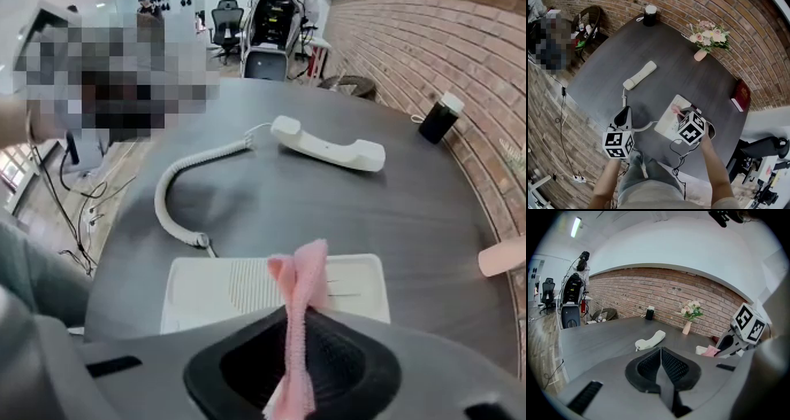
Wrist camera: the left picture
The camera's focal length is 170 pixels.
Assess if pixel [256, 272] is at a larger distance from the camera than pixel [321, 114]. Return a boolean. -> False
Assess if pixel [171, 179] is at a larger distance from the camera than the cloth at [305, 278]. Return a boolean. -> True
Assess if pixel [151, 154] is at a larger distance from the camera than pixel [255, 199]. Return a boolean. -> True
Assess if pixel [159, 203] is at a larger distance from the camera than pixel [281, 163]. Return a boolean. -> False
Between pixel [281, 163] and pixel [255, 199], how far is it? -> 8.5 cm
